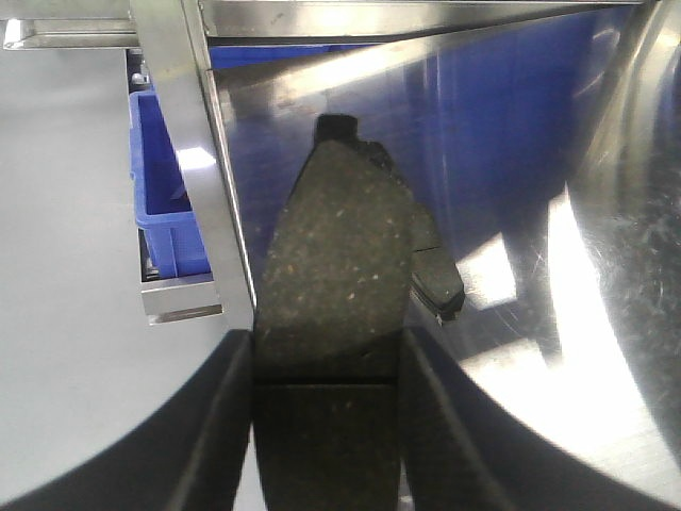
### Not the pixel distance, the real one: how far is the surface at (578, 148) from the surface at (46, 204)? Measure in cm. Return JSON.
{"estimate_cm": 151.1}

### Tell me if the surface at (46, 204) is beyond 300 cm from the camera. Return JSON.
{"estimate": false}

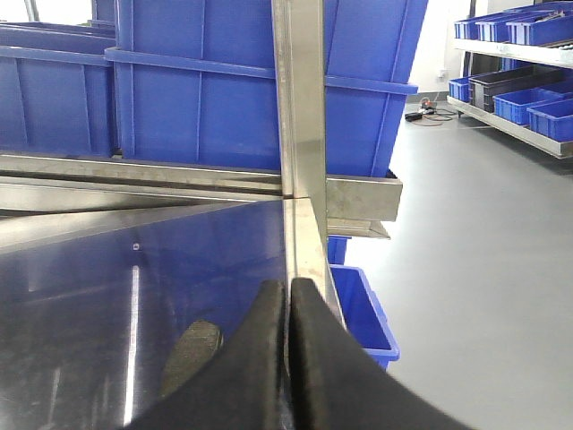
### Not the pixel distance, the real one: how far is the surface at (568, 218) from the surface at (412, 335)? Measure in cm. Return JSON.
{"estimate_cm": 147.4}

### Tell me if the surface at (51, 315) is beyond 27 cm from the camera. Return JSON.
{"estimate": true}

